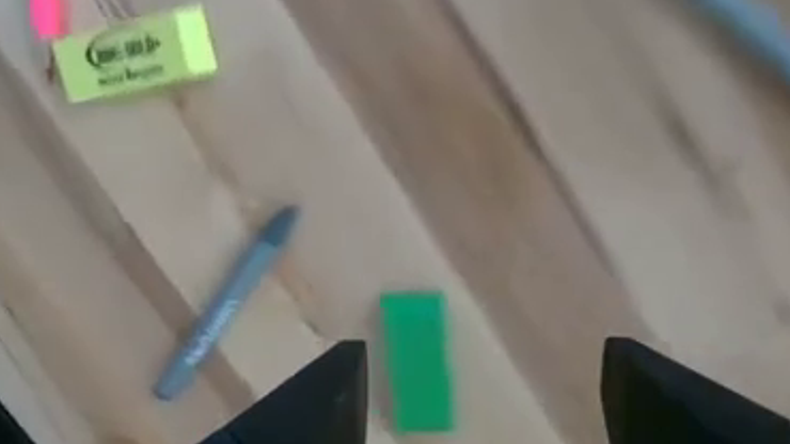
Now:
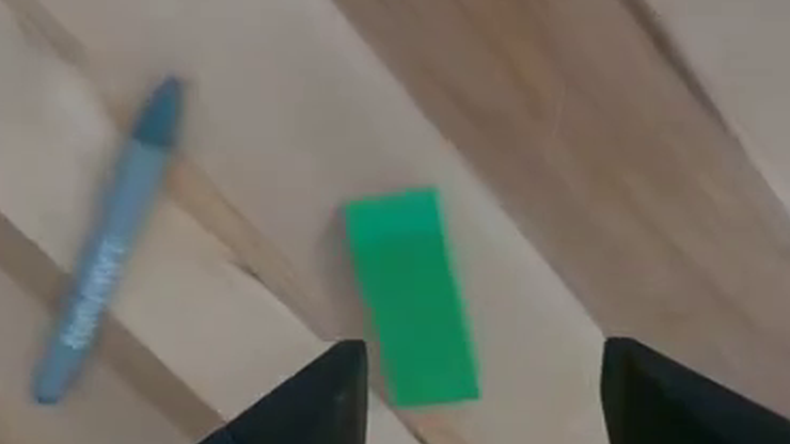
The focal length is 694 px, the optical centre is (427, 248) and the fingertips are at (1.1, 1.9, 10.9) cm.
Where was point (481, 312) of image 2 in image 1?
[460, 373]
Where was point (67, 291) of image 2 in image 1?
[194, 328]
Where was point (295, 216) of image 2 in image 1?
[350, 298]
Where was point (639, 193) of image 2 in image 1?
[565, 313]
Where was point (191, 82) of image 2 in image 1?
[300, 208]
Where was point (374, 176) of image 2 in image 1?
[403, 279]
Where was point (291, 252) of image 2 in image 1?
[343, 320]
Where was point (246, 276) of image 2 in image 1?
[312, 332]
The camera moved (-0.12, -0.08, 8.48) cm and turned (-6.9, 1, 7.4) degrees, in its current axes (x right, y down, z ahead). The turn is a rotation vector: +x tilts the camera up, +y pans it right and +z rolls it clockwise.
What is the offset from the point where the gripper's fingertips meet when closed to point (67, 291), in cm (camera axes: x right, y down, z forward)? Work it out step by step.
Match in image 1: (194, 328)
Lens distortion: small
With the camera's turn undone = (194, 328) rotated by (6.9, -1, -7.4) degrees = (190, 274)
Parallax in x = 190 - 67 = 123 px
Pixels from centre = 190 - 427 = -237 px
Depth = (focal length × move right - pixels from centre × move ahead) / parallax = (694 × (-0.12) - (-237) × 8.48) / 123 = (-83.28 - (-2009.76)) / 123 = 1926.48 / 123 = 15.7 cm
Right of the camera = (x - centre x) × depth / focal length = (67 - 427) × 15.7 / 694 = -8.1 cm
Down from the camera = (y - centre y) × depth / focal length = (291 - 248) × 15.7 / 694 = 1.0 cm
From the fingertips = (right, down, depth) - fingertips = (-8.1, 1.0, 15.7) - (1.1, 1.9, 10.9) = (-9.2, -0.9, 4.8) cm
Between the fingers? no
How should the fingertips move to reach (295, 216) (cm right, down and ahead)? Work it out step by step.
Match in image 1: (350, 298)
Lens distortion: small
With the camera's turn undone = (350, 298) rotated by (6.9, -1, -7.4) degrees = (340, 225)
Parallax in x = 340 - 295 = 45 px
Pixels from centre = 340 - 427 = -87 px
Depth = (focal length × move right - pixels from centre × move ahead) / parallax = (694 × (-0.12) - (-87) × 8.48) / 45 = (-83.28 - (-737.76)) / 45 = 654.48 / 45 = 14.5 cm
Right of the camera = (x - centre x) × depth / focal length = (295 - 427) × 14.5 / 694 = -2.8 cm
Down from the camera = (y - centre y) × depth / focal length = (216 - 248) × 14.5 / 694 = -0.7 cm
From the fingertips = (right, down, depth) - fingertips = (-2.8, -0.7, 14.5) - (1.1, 1.9, 10.9) = (-3.9, -2.6, 3.6) cm
Between the fingers? no
